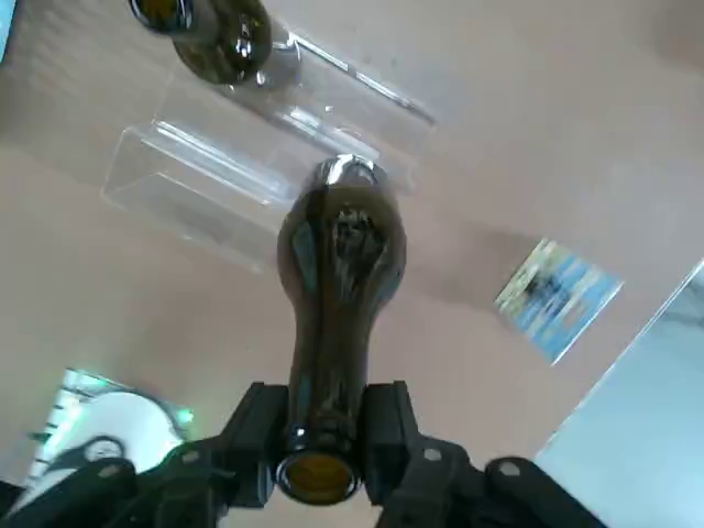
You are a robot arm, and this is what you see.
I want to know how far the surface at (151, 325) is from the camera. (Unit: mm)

631

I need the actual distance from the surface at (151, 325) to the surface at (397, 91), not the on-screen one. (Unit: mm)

482

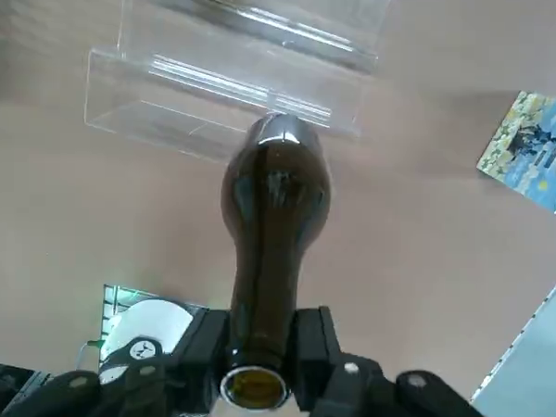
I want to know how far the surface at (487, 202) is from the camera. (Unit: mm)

562

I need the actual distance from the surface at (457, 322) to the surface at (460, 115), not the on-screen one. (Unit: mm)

390

